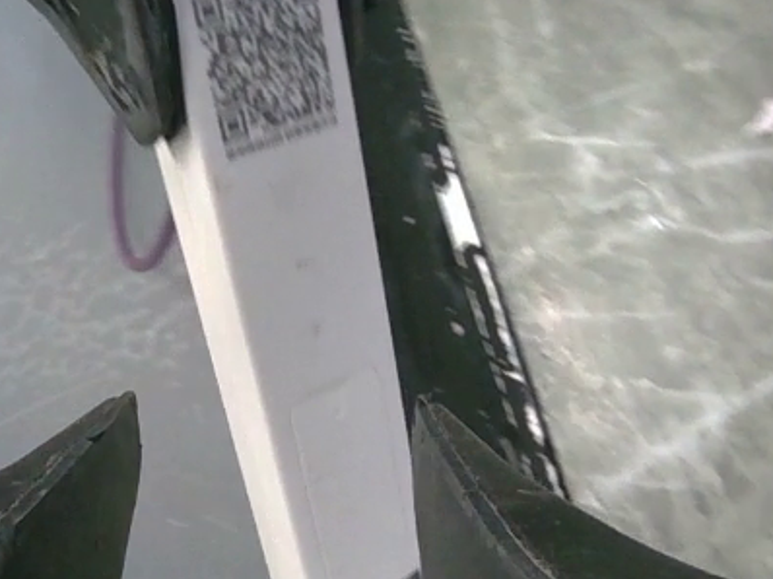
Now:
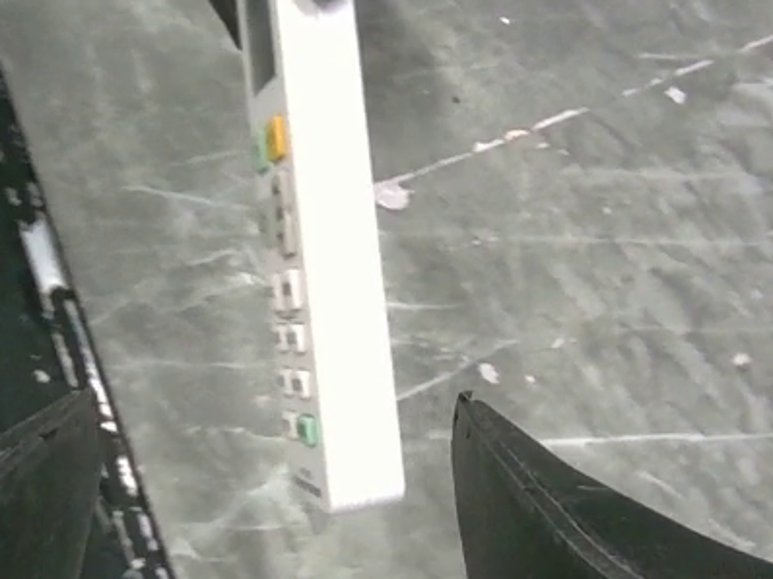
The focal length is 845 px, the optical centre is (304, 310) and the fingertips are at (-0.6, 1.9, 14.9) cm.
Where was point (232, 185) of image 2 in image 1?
[636, 121]
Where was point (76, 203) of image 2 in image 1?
[484, 159]
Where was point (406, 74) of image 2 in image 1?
out of view
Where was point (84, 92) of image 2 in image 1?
[488, 48]
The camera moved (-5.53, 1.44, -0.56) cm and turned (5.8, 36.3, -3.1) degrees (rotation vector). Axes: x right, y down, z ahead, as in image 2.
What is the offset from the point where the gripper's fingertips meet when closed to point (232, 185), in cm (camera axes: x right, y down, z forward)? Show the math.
Match in image 1: (636, 121)
Lens distortion: small
Without the rotation = (636, 121) rotated by (-5.8, -36.3, 3.1) degrees = (86, 220)
Disparity in x = 86 − 232 = -146 px
Pixels from centre = 86 − 304 = -218 px
Depth = (focal length × move right − pixels from centre × move ahead) / disparity = (845 × (-5.53) − (-218) × (-0.56)) / (-146) = (-4672.85 − 122.08) / (-146) = -4794.93 / (-146) = 32.8 cm
Right of the camera = (x − centre x) × depth / focal length = (232 − 304) × 32.8 / 845 = -2.8 cm
Down from the camera = (y − centre y) × depth / focal length = (185 − 310) × 32.8 / 845 = -4.9 cm
From the fingertips = (right, down, depth) − fingertips = (-2.8, -4.9, 32.8) − (-0.6, 1.9, 14.9) = (-2.2, -6.8, 17.9) cm
Would closing now pinch that exact spot? no
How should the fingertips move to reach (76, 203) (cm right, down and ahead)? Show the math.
Match in image 1: (484, 159)
Lens distortion: small
Without the rotation = (484, 159) rotated by (-5.8, -36.3, 3.1) degrees = (-70, 236)
Disparity in x = -70 − 76 = -146 px
Pixels from centre = -70 − 304 = -374 px
Depth = (focal length × move right − pixels from centre × move ahead) / disparity = (845 × (-5.53) − (-374) × (-0.56)) / (-146) = (-4672.85 − 209.44) / (-146) = -4882.29 / (-146) = 33.4 cm
Right of the camera = (x − centre x) × depth / focal length = (76 − 304) × 33.4 / 845 = -9.0 cm
Down from the camera = (y − centre y) × depth / focal length = (203 − 310) × 33.4 / 845 = -4.2 cm
From the fingertips = (right, down, depth) − fingertips = (-9.0, -4.2, 33.4) − (-0.6, 1.9, 14.9) = (-8.4, -6.1, 18.5) cm
Would closing now pinch that exact spot? no
